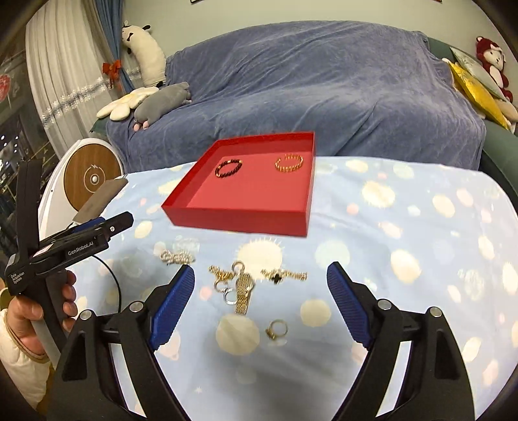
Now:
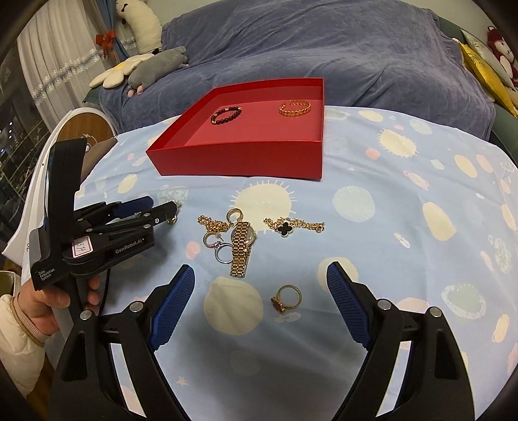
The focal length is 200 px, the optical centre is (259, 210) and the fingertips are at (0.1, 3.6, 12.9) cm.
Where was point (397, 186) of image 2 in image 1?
[370, 239]
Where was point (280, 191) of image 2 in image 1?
[274, 248]
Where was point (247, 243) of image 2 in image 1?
[248, 289]
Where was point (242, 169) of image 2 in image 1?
[243, 227]
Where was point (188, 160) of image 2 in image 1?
[198, 216]
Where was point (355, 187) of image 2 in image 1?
[334, 242]
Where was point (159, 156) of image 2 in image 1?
[173, 211]
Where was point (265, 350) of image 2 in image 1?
[261, 365]
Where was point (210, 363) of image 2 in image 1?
[220, 376]
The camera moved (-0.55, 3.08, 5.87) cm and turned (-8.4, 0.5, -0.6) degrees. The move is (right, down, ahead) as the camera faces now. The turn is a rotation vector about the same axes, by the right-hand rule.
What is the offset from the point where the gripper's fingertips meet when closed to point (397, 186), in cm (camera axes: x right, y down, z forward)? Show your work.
Same point in image 1: (370, 239)
Lens distortion: too large to triangulate
Depth ≈ 18.5 cm
Right of the camera ≈ 15.6 cm
Down from the camera ≈ -2.7 cm
Offset = (right, down, depth) − fingertips = (15.6, -2.7, 18.5) − (0.1, 3.6, 12.9) = (15.5, -6.3, 5.6) cm
Is that point where the fingertips would close? no
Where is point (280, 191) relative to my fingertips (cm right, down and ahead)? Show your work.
Same point in image 1: (274, 248)
Lens distortion: small
Corrected for the turn = (274, 248) rotated by (8.4, -0.5, 0.6) degrees = (272, 218)
Shift in y = 218 − 191 = 27 px
Pixels from centre = 218 − 210 = 8 px
Depth = (focal length × move down − pixels from centre × move ahead) ÷ shift = (200 × 3.08 − 8 × 5.87) ÷ 27 = (616 − 46.96) ÷ 27 = 569.04 ÷ 27 = 21.1 cm
Right of the camera = (x − centre x) × depth ÷ focal length = (280 − 259) × 21.1 ÷ 200 = 2.2 cm
Down from the camera = (y − centre y) × depth ÷ focal length = (191 − 210) × 21.1 ÷ 200 = -2.0 cm
Offset = (right, down, depth) − fingertips = (2.2, -2.0, 21.1) − (0.1, 3.6, 12.9) = (2.1, -5.6, 8.2) cm
Is that point where the fingertips would close? no
